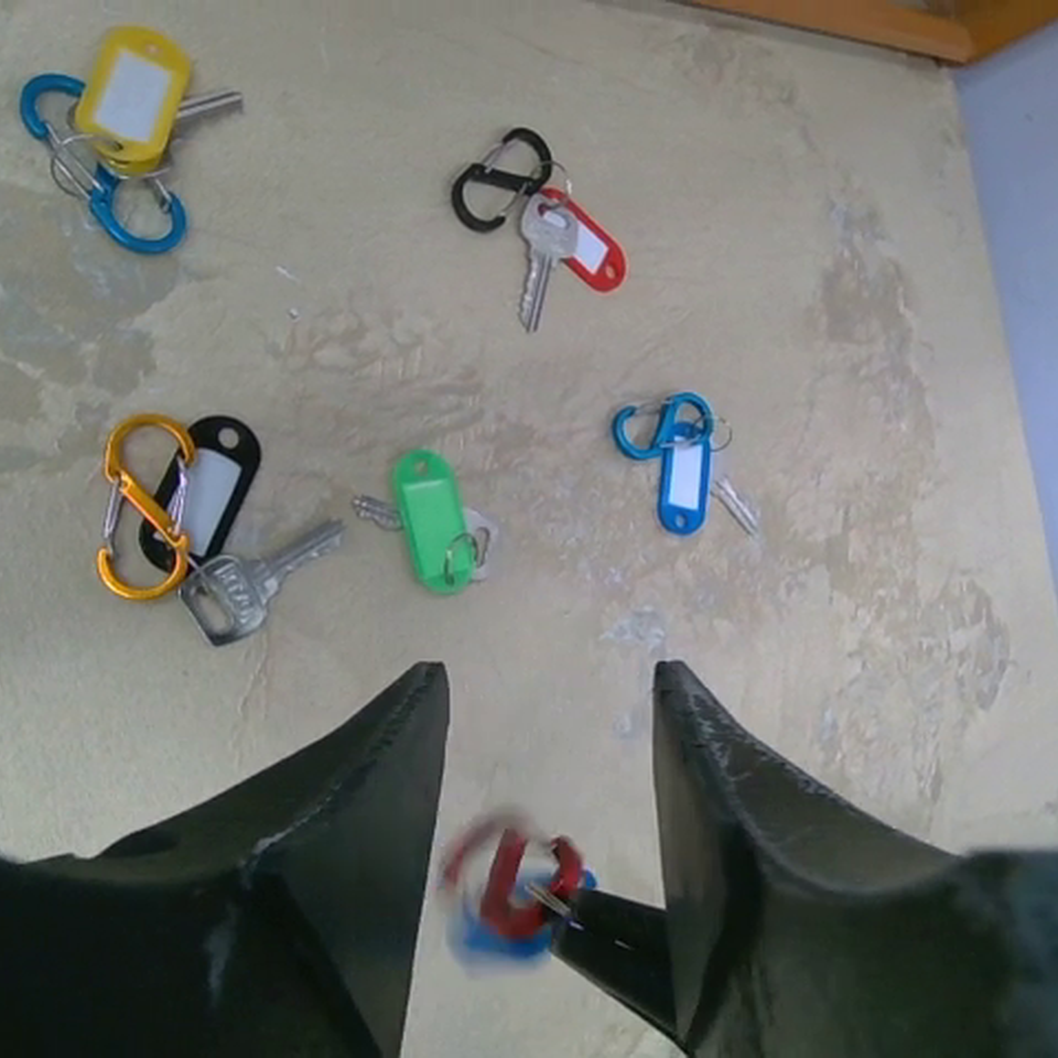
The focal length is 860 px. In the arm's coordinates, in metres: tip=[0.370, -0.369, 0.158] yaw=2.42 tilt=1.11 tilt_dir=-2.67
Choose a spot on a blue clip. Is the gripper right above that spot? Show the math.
Blue clip: pixel (98, 181)
Spot straight below the gripper: (289, 676)
Error right in the picture: about -0.065 m
Error up in the picture: about 0.132 m
Picture right, in the arm's axes = (cos(yaw), sin(yaw)) = (cos(2.42), sin(2.42)) = (-0.751, 0.661)
Picture up, in the arm's axes = (-sin(yaw), cos(yaw)) = (-0.661, -0.751)
Move = error right * picture right + error up * picture up = -0.065 * (-0.751, 0.661) + 0.132 * (-0.661, -0.751) = (-0.038, -0.142) m
Target = tip + move = (0.370, -0.369) + (-0.038, -0.142) = (0.332, -0.511) m
Distance to move = sqrt((-0.038)^2 + (-0.142)^2) = 0.147 m
Lined up (within 0.02 m)? 0.147 >= 0.02, so no
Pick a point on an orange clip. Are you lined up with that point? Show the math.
Orange clip: pixel (128, 490)
Spot straight below the gripper: (289, 676)
Error right in the picture: about -0.049 m
Error up in the picture: about 0.050 m
Picture right, in the arm's axes = (cos(yaw), sin(yaw)) = (cos(2.42), sin(2.42)) = (-0.751, 0.661)
Picture up, in the arm's axes = (-sin(yaw), cos(yaw)) = (-0.661, -0.751)
Move = error right * picture right + error up * picture up = -0.049 * (-0.751, 0.661) + 0.050 * (-0.661, -0.751) = (0.004, -0.070) m
Target = tip + move = (0.370, -0.369) + (0.004, -0.070) = (0.374, -0.439) m
Distance to move = sqrt(0.004^2 + (-0.070)^2) = 0.070 m
Lined up (within 0.02 m)? 0.070 >= 0.02, so no
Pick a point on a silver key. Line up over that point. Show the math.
Silver key: pixel (225, 594)
Spot straight below the gripper: (289, 676)
Error right in the picture: about -0.021 m
Error up in the picture: about 0.024 m
Picture right, in the arm's axes = (cos(yaw), sin(yaw)) = (cos(2.42), sin(2.42)) = (-0.751, 0.661)
Picture up, in the arm's axes = (-sin(yaw), cos(yaw)) = (-0.661, -0.751)
Move = error right * picture right + error up * picture up = -0.021 * (-0.751, 0.661) + 0.024 * (-0.661, -0.751) = (0.000, -0.032) m
Target = tip + move = (0.370, -0.369) + (0.000, -0.032) = (0.370, -0.401) m
Distance to move = sqrt(0.000^2 + (-0.032)^2) = 0.032 m
Already lined up (within 0.02 m)? 0.032 >= 0.02, so no
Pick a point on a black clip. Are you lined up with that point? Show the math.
Black clip: pixel (481, 175)
Spot straight below the gripper: (289, 676)
Error right in the picture: about 0.055 m
Error up in the picture: about 0.179 m
Picture right, in the arm's axes = (cos(yaw), sin(yaw)) = (cos(2.42), sin(2.42)) = (-0.751, 0.661)
Picture up, in the arm's axes = (-sin(yaw), cos(yaw)) = (-0.661, -0.751)
Move = error right * picture right + error up * picture up = 0.055 * (-0.751, 0.661) + 0.179 * (-0.661, -0.751) = (-0.160, -0.098) m
Target = tip + move = (0.370, -0.369) + (-0.160, -0.098) = (0.210, -0.467) m
Distance to move = sqrt((-0.160)^2 + (-0.098)^2) = 0.188 m
Lined up (within 0.02 m)? 0.188 >= 0.02, so no
